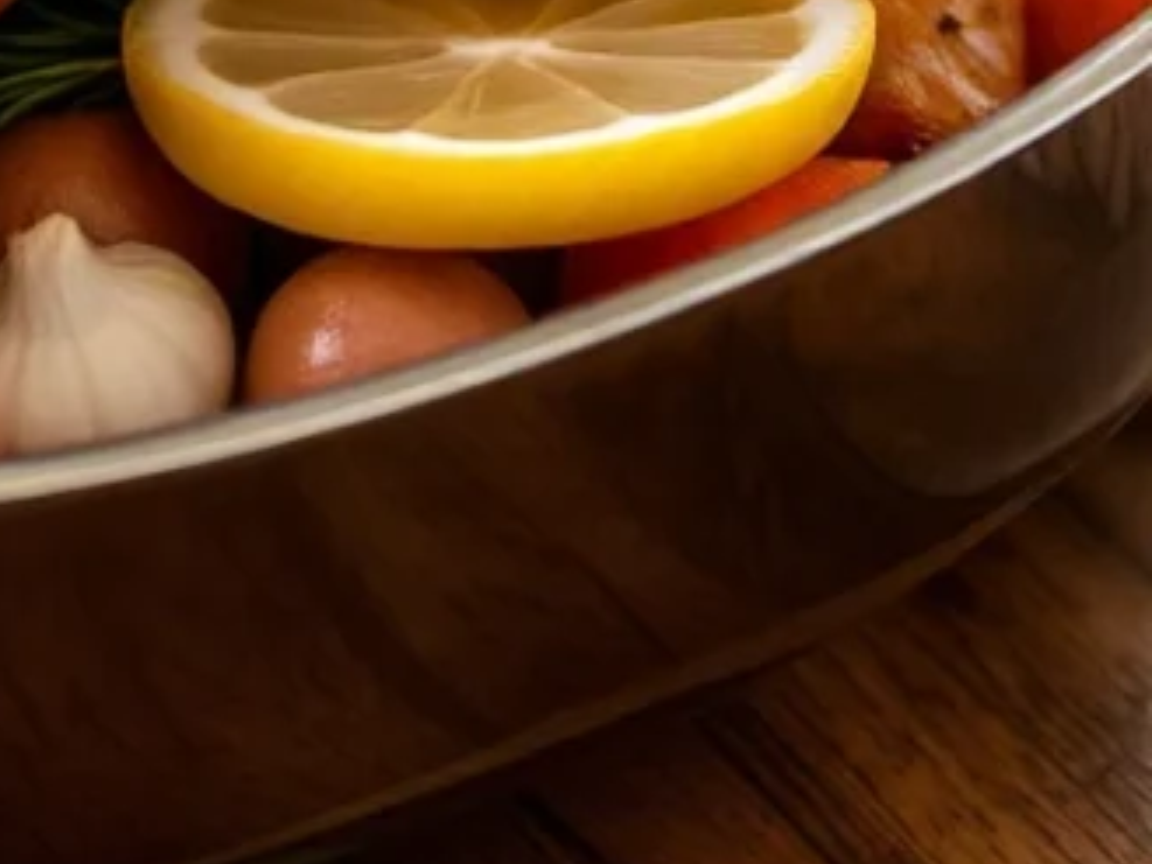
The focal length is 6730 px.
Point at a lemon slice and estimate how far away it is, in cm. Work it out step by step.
Location: (495, 85)
Edge pixels: (134, 92), (866, 71)
Span in the image = √((866 - 134)² + (92 - 71)²) = 732 px
Real span ≈ 7.8 cm
Distance from the camera = focal length × real span / span in the image = 6730 × 7.8 / 732 = 71.7 cm
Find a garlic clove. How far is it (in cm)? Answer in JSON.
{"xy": [78, 344], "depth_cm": 70.0}
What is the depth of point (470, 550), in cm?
65.8
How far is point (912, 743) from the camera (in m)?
0.732
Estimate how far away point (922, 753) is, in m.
0.730
